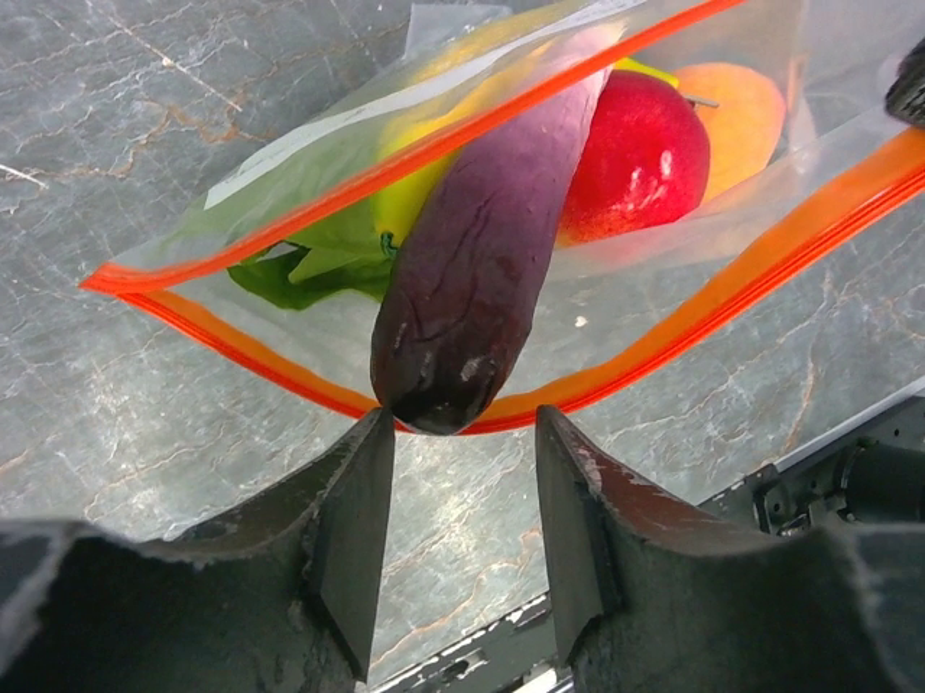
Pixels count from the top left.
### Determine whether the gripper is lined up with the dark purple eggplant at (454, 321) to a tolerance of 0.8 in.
no

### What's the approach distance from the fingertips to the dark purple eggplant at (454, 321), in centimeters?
0.5 cm

